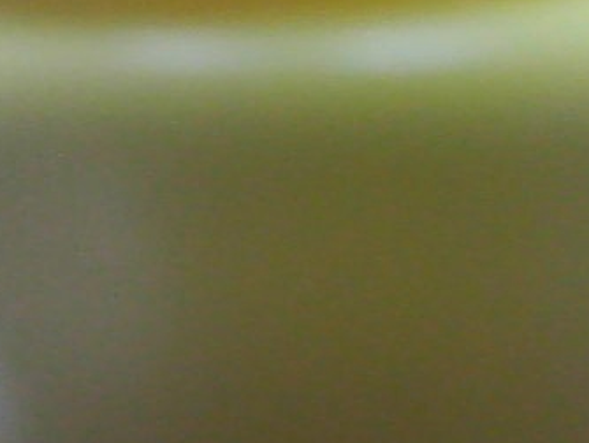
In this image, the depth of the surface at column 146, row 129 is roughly 7.4 inches.
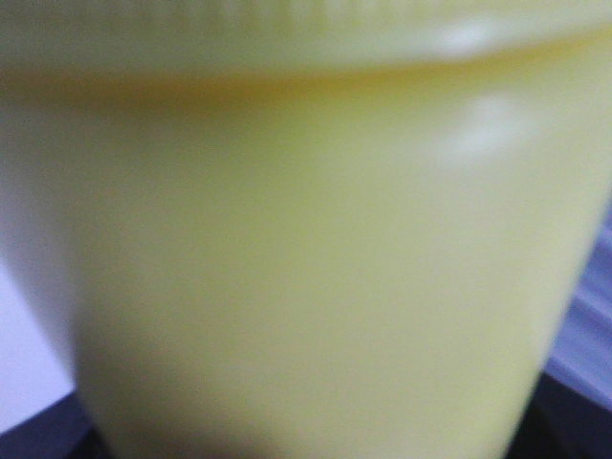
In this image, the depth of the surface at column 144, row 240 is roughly 4.1 inches.
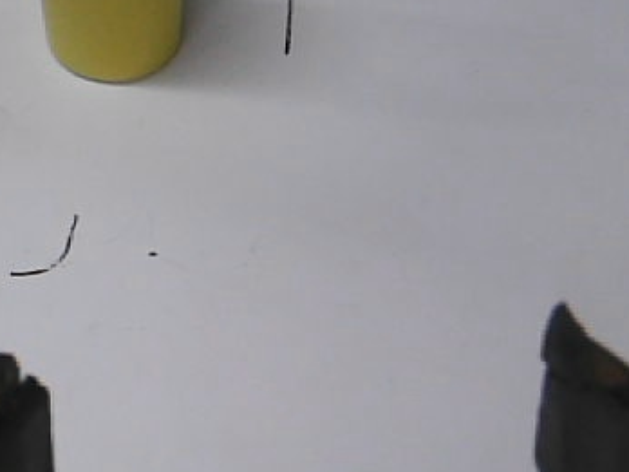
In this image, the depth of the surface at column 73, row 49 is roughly 15.3 inches.
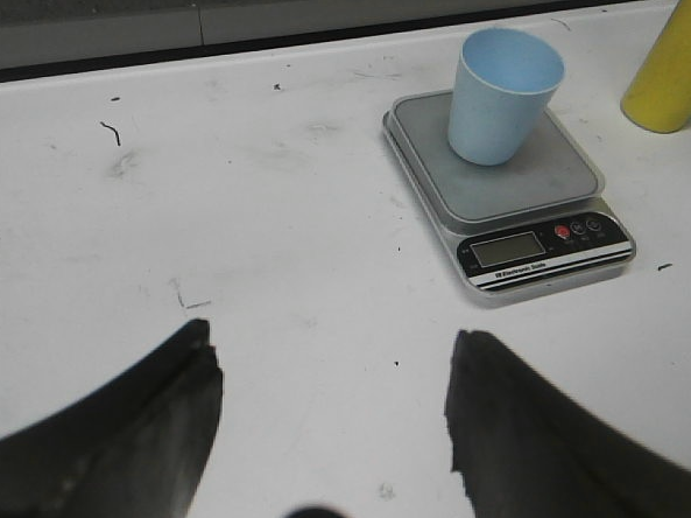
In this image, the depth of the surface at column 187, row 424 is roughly 3.9 inches.
